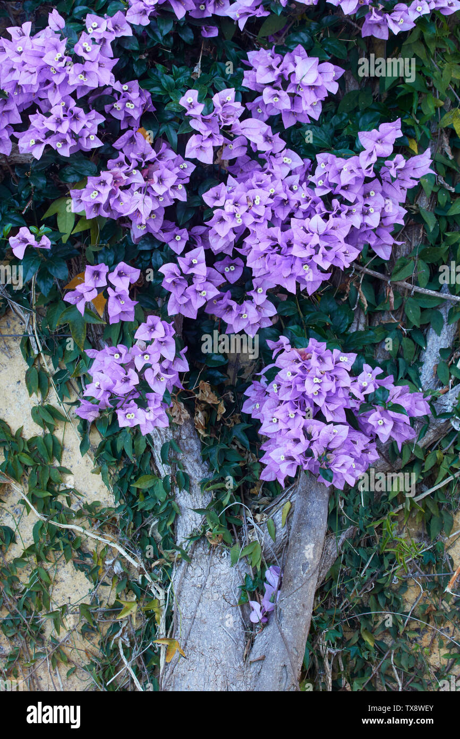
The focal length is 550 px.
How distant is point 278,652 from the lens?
81.0 inches

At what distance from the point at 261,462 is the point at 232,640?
2.34 ft

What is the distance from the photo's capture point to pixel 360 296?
2.06m

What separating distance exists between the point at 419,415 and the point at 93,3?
177cm

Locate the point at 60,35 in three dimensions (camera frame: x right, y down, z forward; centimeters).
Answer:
(-51, -100, 165)

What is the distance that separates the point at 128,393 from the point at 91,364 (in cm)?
36

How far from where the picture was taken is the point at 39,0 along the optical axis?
6.02 feet

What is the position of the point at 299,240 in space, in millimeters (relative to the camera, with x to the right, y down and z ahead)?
(218, -404, 1725)

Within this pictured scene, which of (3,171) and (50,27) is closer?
(50,27)

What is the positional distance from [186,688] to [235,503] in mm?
733

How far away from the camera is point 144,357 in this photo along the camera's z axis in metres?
1.84

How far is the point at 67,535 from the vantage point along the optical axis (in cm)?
244

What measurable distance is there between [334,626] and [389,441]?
2.77 feet

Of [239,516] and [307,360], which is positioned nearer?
[307,360]

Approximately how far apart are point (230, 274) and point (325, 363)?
0.49 m

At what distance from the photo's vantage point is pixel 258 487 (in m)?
2.31

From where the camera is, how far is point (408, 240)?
209 centimetres

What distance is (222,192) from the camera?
178cm

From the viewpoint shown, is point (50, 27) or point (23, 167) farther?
point (23, 167)

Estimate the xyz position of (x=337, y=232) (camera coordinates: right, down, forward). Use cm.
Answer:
(34, -44, 175)

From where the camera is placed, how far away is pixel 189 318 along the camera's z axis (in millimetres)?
2207
